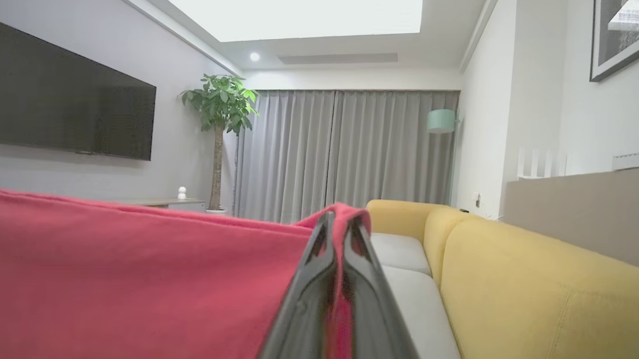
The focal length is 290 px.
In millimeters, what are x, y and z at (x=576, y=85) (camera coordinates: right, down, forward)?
(1290, -477, 1368)

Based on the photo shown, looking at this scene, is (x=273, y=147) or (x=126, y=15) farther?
(x=273, y=147)

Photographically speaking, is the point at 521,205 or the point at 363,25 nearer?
the point at 521,205

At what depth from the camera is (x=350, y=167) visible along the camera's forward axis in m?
3.798

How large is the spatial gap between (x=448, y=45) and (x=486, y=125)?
1364 millimetres

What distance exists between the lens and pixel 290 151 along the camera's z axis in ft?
13.281

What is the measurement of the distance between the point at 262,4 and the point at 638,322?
11.019 feet

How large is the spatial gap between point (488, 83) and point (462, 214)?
3.647ft

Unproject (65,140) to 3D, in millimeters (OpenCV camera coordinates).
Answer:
(-1803, -272, 2115)

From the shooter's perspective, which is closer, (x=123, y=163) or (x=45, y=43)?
(x=45, y=43)

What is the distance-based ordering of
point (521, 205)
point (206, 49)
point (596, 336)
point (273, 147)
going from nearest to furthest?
1. point (596, 336)
2. point (521, 205)
3. point (206, 49)
4. point (273, 147)

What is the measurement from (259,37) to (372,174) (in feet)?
6.747

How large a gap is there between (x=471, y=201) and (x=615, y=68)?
138.5 centimetres

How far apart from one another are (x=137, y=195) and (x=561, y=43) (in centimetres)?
339.1

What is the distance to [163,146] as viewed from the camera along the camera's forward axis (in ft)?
9.977

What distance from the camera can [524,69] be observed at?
1.560 meters

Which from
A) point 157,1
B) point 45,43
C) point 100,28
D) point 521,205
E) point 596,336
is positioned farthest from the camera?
point 157,1

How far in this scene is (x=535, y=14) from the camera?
155.7 cm

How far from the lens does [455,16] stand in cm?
250.6

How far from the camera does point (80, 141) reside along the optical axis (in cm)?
221.4

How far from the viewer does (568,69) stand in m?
1.450

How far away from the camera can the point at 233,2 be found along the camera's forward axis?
2936 millimetres

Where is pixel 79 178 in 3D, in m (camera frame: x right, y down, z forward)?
(-1.845, -0.003, 2.280)
